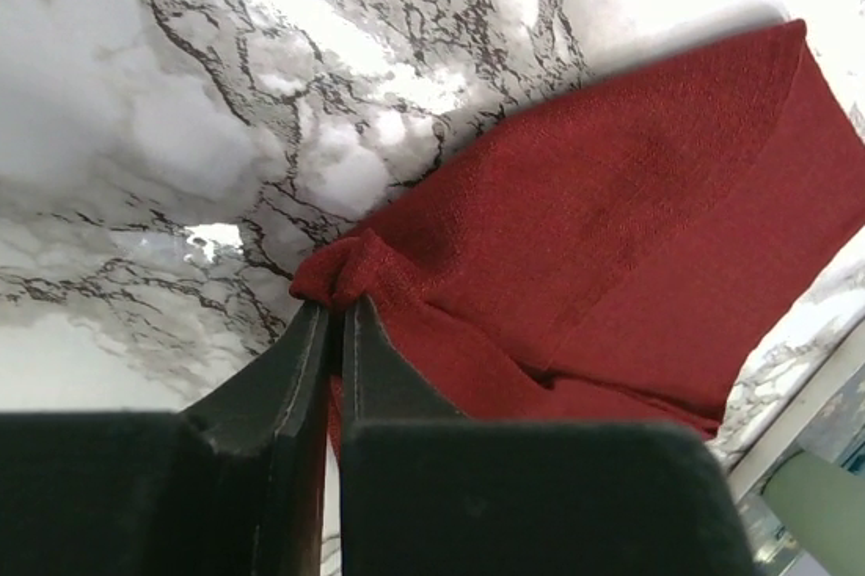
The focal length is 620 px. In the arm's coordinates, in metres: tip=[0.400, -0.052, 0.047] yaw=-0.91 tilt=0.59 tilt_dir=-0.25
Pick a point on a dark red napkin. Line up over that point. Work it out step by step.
Dark red napkin: pixel (594, 264)
Where the gripper would land: (311, 273)
Offset right in the image ≈ 0.117 m
Offset up in the image ≈ -0.037 m
Image right, in the arm's axes = (cos(yaw), sin(yaw)) = (cos(-0.91), sin(-0.91)) = (0.614, -0.790)
Image up, in the arm's axes = (-sin(yaw), cos(yaw)) = (0.790, 0.614)
Move = offset right * image right + offset up * image up = 0.117 * (0.614, -0.790) + (-0.037) * (0.790, 0.614) = (0.043, -0.115) m
New position = tip + move = (0.400, -0.052) + (0.043, -0.115) = (0.443, -0.167) m
Length of the move = sqrt(0.043^2 + (-0.115)^2) = 0.123 m
Already lined up (within 0.02 m)? 0.123 >= 0.02, so no
